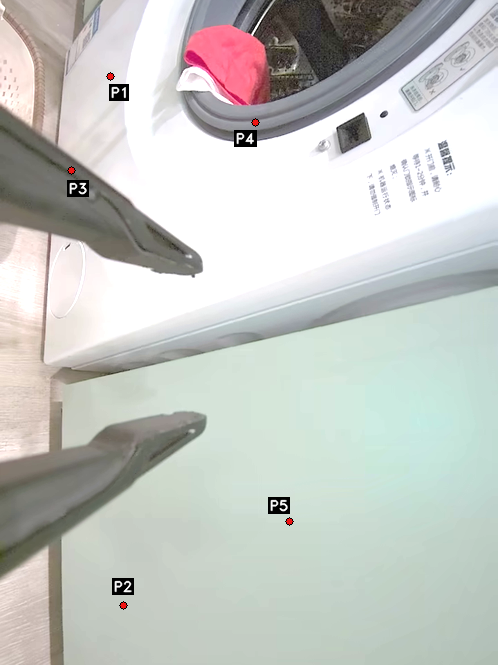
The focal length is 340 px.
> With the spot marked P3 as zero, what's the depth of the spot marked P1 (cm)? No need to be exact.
41 cm
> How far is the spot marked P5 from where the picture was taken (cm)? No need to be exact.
21 cm
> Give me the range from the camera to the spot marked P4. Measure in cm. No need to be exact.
31 cm
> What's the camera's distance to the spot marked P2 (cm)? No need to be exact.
30 cm
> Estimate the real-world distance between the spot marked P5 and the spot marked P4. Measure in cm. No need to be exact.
33 cm
